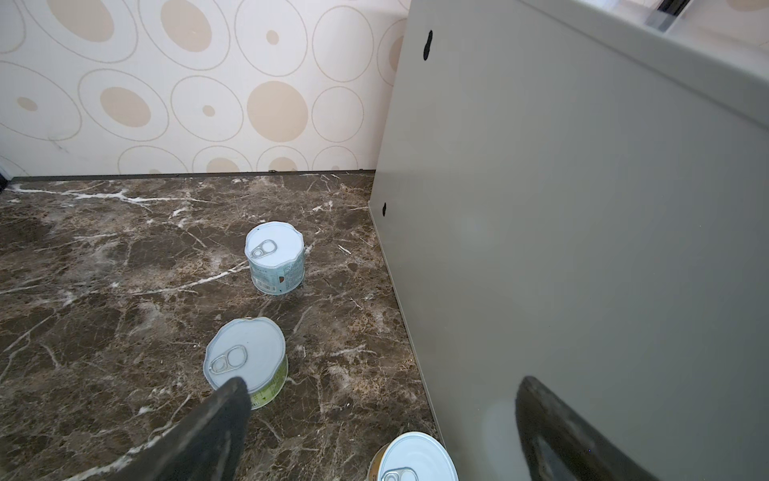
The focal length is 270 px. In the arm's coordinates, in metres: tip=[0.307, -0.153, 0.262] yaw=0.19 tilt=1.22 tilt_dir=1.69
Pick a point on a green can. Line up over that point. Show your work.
Green can: pixel (246, 362)
Spot straight below the gripper: (329, 470)
Offset right in the picture ≈ -0.096 m
Offset up in the picture ≈ 0.074 m
Picture right, in the arm's axes = (cos(yaw), sin(yaw)) = (cos(0.19), sin(0.19)) = (0.982, 0.189)
Picture up, in the arm's axes = (-sin(yaw), cos(yaw)) = (-0.189, 0.982)
Move = offset right × picture right + offset up × picture up = -0.096 × (0.982, 0.189) + 0.074 × (-0.189, 0.982) = (-0.108, 0.055) m
New position = tip + move = (0.307, -0.153) + (-0.108, 0.055) = (0.199, -0.098) m
Length of the move = √((-0.108)² + 0.055²) = 0.121 m
Lined up to begin with (within 0.02 m)? 0.121 ≥ 0.02, so no
